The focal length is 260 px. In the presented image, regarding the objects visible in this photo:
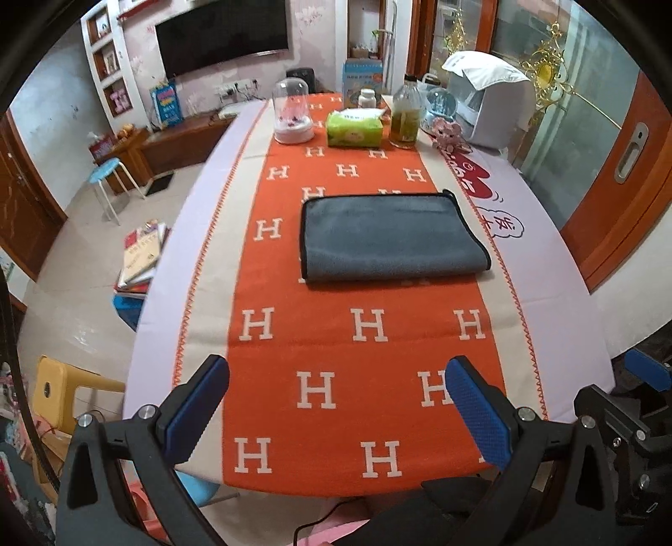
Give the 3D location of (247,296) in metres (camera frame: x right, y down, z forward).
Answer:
(-0.128, 0.018, 0.366)

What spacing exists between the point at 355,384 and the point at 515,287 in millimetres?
322

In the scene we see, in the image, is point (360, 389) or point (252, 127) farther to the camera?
point (252, 127)

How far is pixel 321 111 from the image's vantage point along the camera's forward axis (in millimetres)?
731

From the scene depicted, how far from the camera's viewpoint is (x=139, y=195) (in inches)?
69.16

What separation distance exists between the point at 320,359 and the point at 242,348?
0.350 feet

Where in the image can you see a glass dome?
(292,113)

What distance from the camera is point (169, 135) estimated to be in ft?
5.300

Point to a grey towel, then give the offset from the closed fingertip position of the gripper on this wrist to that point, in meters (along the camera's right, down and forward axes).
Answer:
(391, 237), offset (0.092, -0.112, 0.280)

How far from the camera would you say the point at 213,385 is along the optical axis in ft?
0.304

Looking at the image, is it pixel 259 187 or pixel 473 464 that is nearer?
pixel 473 464

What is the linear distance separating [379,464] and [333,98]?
1086 mm

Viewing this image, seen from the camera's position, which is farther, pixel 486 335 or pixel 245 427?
pixel 486 335

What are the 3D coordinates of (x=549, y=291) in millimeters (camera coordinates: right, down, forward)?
(413, 13, 369)

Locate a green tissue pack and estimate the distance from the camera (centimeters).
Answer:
[355, 128], 53.9 centimeters

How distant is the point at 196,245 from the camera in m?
0.421

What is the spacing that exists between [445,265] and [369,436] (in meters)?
0.264

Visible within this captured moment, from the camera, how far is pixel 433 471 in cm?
23.6

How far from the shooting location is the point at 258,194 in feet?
1.604

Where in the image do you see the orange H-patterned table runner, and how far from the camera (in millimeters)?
(336, 335), 335 millimeters

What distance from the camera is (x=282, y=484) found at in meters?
0.233

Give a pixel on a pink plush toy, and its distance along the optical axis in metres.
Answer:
(448, 133), 0.559 metres

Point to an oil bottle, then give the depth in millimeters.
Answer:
(406, 113), 502 millimeters
